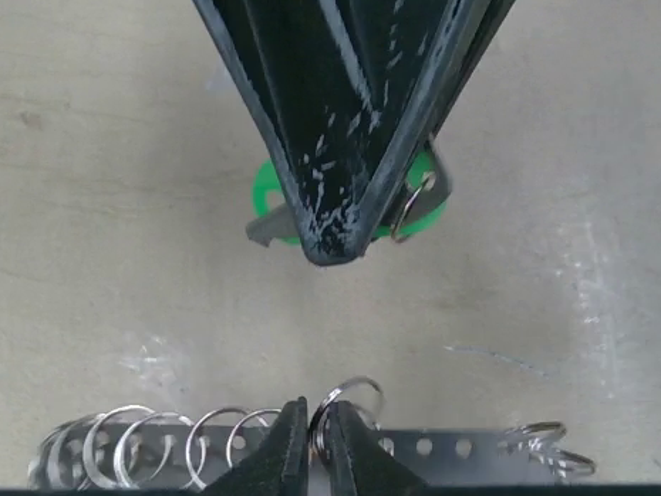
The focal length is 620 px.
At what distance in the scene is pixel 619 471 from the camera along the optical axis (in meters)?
0.188

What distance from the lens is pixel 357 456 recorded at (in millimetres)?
99

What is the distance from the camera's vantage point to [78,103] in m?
0.273

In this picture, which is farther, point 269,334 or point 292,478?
point 269,334

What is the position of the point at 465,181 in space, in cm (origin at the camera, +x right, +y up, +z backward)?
(5.1, 2.5, -23.6)

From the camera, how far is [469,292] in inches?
8.56

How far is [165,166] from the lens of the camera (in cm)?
25.3

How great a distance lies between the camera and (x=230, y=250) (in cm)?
23.5

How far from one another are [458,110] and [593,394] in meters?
0.119

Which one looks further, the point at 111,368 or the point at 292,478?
the point at 111,368

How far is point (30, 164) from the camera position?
262mm

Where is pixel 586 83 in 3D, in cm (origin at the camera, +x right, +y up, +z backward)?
(10.1, 6.5, -24.8)

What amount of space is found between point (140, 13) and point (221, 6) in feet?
0.640

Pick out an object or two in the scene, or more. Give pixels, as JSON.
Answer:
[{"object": "green key", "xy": [263, 191]}, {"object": "keyring", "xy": [543, 434]}]

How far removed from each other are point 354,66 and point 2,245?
0.628ft

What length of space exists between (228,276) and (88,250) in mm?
59

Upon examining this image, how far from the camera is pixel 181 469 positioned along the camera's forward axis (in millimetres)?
201

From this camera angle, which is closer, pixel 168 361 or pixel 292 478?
pixel 292 478
